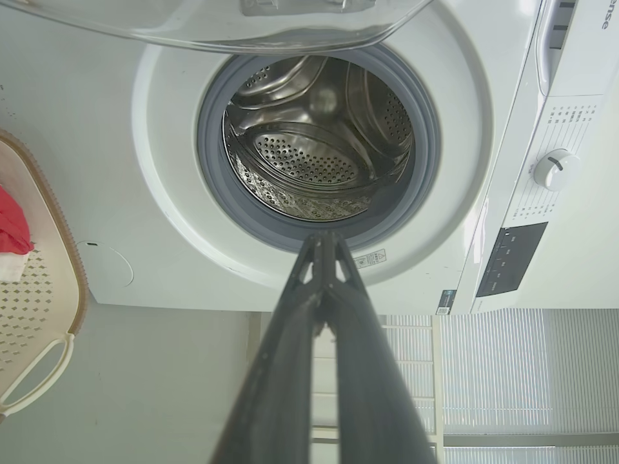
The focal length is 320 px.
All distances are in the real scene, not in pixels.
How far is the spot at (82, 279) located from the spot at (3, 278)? About 89 millimetres
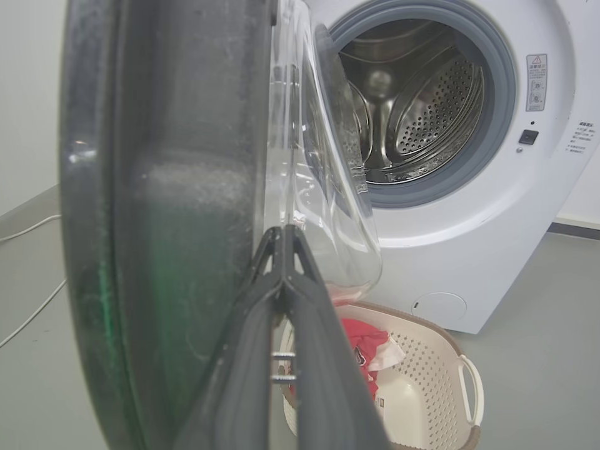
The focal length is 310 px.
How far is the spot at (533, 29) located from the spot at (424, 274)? About 450 millimetres
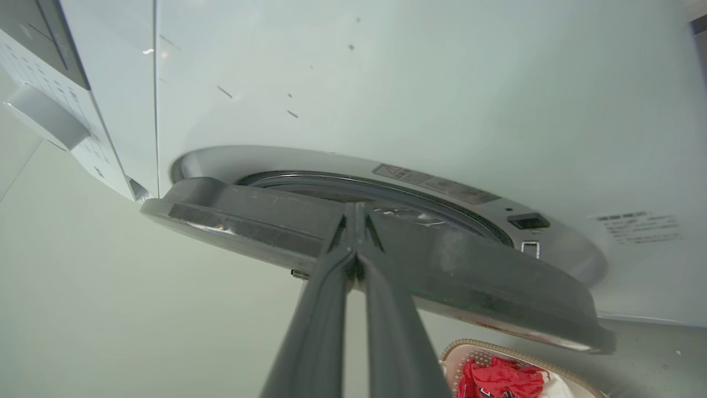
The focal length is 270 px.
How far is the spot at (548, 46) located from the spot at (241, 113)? About 130 millimetres
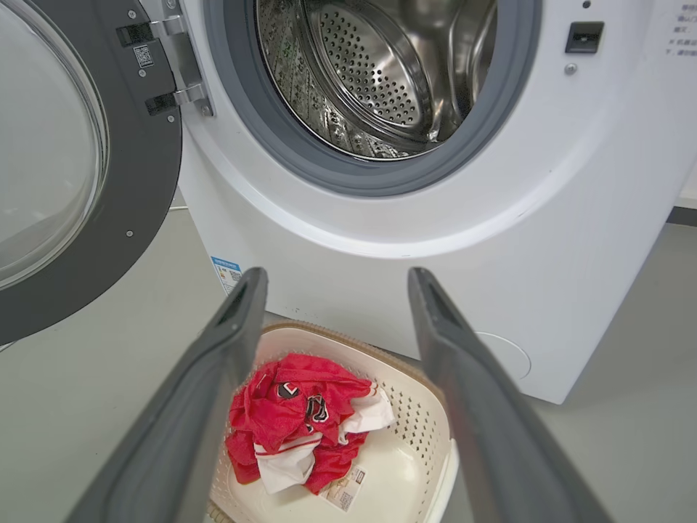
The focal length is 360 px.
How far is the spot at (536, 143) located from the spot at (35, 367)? About 940 millimetres
